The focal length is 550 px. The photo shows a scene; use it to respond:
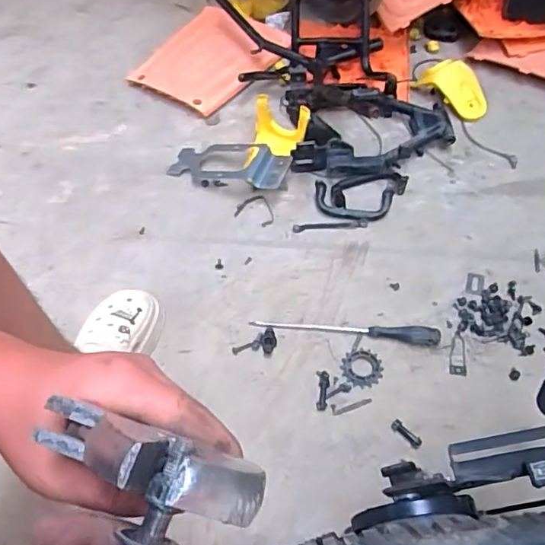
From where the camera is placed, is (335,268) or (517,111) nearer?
(335,268)

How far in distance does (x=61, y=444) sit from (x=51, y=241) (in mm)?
880

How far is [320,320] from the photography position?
0.932m

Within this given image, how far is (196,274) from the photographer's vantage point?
99.0 centimetres

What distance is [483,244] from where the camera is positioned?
1005 mm

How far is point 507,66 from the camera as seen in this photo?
1.255 meters

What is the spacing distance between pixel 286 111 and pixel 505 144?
466mm

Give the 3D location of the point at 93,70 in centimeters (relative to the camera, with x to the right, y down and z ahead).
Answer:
(-44.7, -50.3, 138.1)

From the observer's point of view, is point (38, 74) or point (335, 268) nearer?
point (335, 268)

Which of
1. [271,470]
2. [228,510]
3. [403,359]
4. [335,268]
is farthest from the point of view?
[335,268]

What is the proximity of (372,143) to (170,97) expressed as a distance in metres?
0.470

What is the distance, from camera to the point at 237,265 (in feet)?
3.267

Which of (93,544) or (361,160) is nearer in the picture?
(93,544)

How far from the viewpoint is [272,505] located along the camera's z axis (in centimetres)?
75.7

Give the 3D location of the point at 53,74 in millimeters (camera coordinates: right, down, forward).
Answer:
(-519, -468, 1313)

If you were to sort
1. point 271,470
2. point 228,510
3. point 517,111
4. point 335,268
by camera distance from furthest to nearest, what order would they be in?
point 517,111 → point 335,268 → point 271,470 → point 228,510

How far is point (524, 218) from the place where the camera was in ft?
3.403

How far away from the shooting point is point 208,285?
0.980 metres

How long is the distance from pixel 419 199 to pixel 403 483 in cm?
64.4

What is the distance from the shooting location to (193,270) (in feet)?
3.258

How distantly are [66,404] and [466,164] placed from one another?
1043mm

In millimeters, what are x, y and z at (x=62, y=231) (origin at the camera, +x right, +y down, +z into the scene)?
(-402, -78, 1054)

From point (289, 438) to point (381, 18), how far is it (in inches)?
40.17
